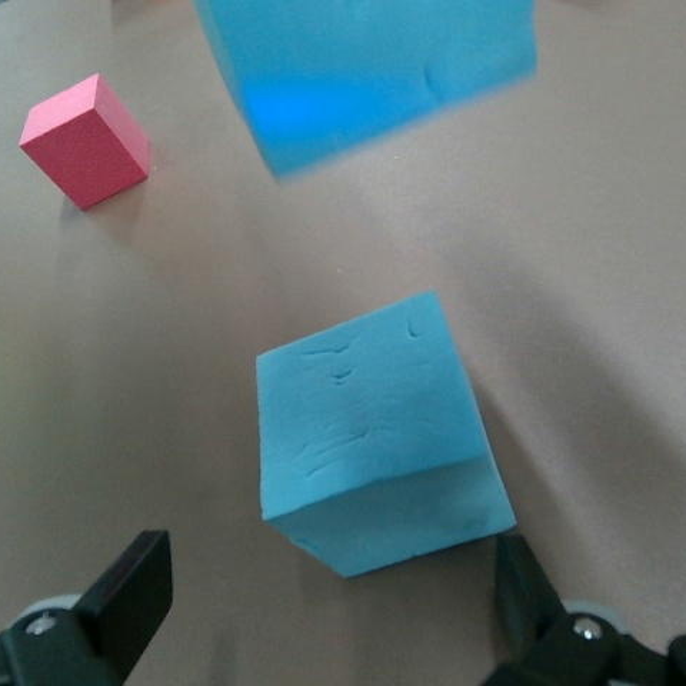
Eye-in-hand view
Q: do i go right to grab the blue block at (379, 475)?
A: yes
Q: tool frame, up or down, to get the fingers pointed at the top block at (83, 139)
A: up
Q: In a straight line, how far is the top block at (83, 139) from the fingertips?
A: 36.1 cm
